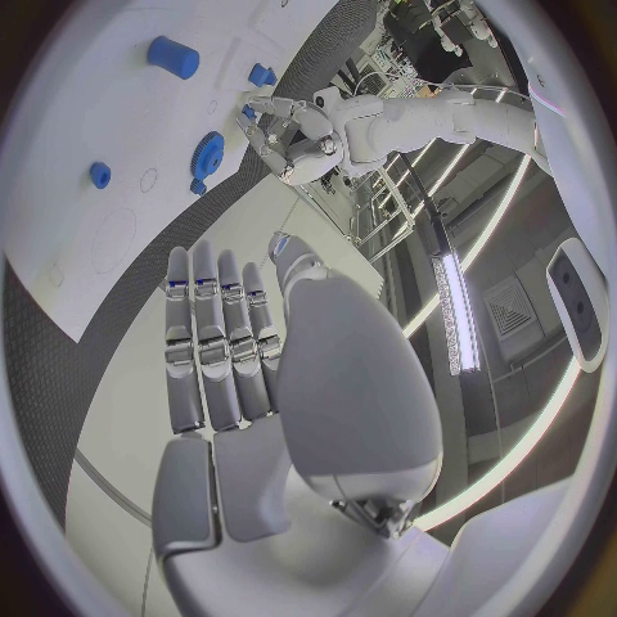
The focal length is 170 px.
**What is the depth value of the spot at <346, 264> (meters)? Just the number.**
1.218

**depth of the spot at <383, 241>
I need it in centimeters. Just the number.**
231.9

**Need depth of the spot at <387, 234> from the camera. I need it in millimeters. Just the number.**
2352

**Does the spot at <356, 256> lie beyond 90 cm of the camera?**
Yes

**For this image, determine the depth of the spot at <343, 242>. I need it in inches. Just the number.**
47.5

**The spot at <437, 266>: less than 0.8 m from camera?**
Yes

